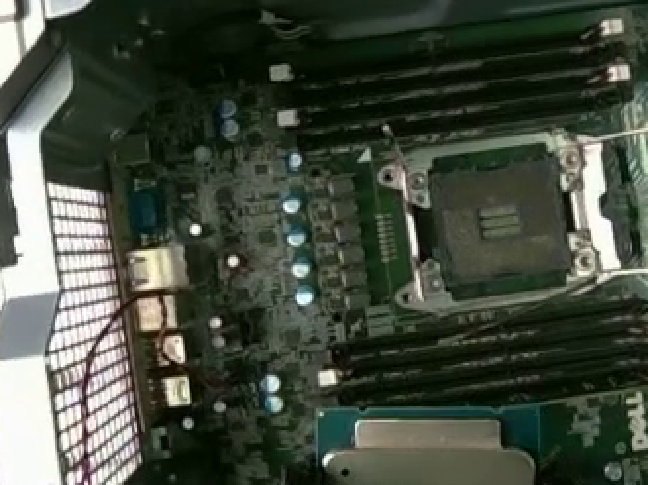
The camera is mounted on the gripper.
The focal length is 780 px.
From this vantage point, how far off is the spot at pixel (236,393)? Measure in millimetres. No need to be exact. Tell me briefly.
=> That's 355 mm.
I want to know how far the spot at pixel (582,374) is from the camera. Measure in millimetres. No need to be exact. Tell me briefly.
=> Estimated at 343 mm.
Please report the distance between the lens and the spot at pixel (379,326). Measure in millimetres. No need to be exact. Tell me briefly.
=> Somewhere near 352 mm.
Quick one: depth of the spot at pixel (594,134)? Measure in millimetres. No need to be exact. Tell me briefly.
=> That's 346 mm.
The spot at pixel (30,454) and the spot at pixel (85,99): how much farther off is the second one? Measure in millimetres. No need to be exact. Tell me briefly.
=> My estimate is 44 mm.
